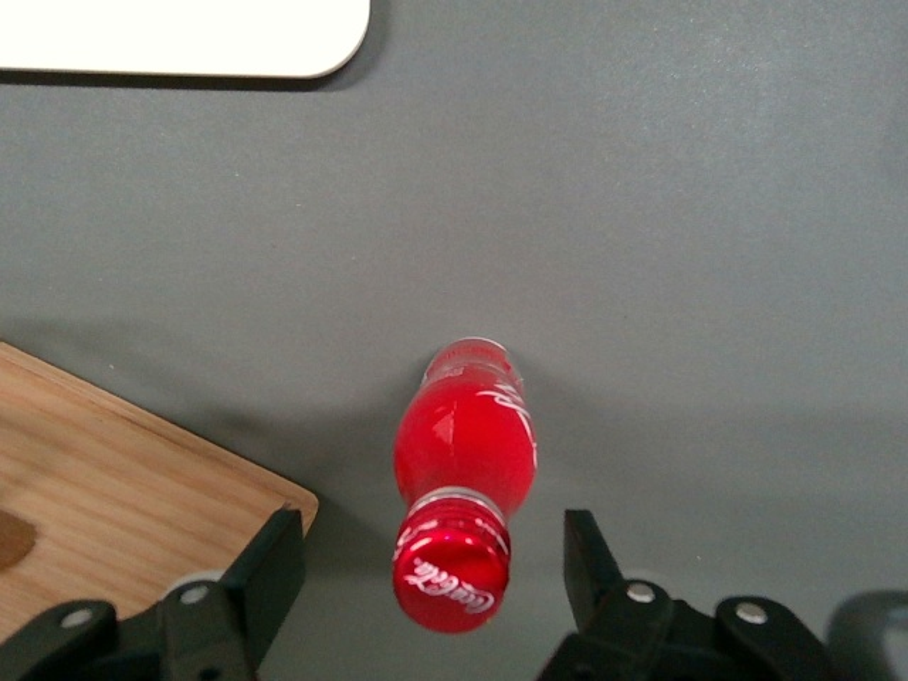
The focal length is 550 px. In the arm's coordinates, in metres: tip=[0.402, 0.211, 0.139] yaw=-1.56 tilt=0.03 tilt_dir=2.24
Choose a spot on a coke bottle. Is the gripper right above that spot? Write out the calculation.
Coke bottle: pixel (464, 460)
Where the gripper would land: (426, 529)
Gap right in the picture ~ 0.011 m
Gap up in the picture ~ 0.015 m
Picture right, in the arm's axes = (cos(yaw), sin(yaw)) = (cos(-1.56), sin(-1.56)) = (0.011, -1.000)
Picture up, in the arm's axes = (-sin(yaw), cos(yaw)) = (1.000, 0.011)
Move = gap right * picture right + gap up * picture up = 0.011 * (0.011, -1.000) + 0.015 * (1.000, 0.011) = (0.015, -0.011) m
New position = tip + move = (0.402, 0.211) + (0.015, -0.011) = (0.417, 0.200) m
Distance to move = sqrt(0.015**2 + (-0.011)**2) = 0.019 m
Lined up (within 0.02 m)? 0.019 < 0.02, so yes
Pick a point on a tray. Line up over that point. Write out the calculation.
Tray: pixel (305, 34)
Where the gripper would land: (426, 529)
Gap right in the picture ~ -0.068 m
Gap up in the picture ~ 0.192 m
Picture right, in the arm's axes = (cos(yaw), sin(yaw)) = (cos(-1.56), sin(-1.56)) = (0.011, -1.000)
Picture up, in the arm's axes = (-sin(yaw), cos(yaw)) = (1.000, 0.011)
Move = gap right * picture right + gap up * picture up = -0.068 * (0.011, -1.000) + 0.192 * (1.000, 0.011) = (0.191, 0.070) m
New position = tip + move = (0.402, 0.211) + (0.191, 0.070) = (0.593, 0.281) m
Distance to move = sqrt(0.191**2 + 0.070**2) = 0.203 m
Lined up to begin with (within 0.02 m)? 0.203 >= 0.02, so no
